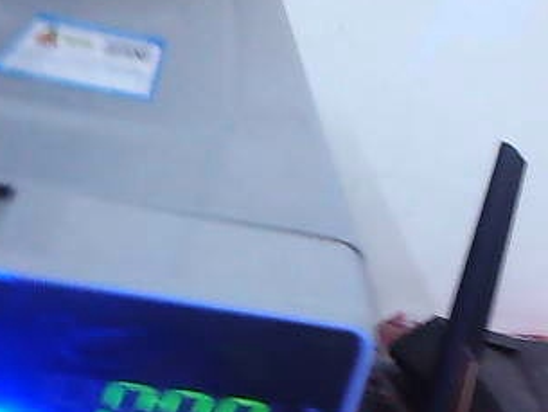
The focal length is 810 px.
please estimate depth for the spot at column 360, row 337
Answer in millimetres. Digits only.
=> 161
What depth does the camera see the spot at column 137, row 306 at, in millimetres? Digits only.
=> 155
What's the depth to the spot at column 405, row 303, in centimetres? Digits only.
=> 68.2
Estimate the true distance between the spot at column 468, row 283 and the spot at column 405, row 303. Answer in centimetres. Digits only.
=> 30.0
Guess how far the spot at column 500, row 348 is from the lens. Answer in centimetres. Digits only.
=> 52.2
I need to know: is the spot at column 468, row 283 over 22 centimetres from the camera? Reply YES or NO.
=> YES.
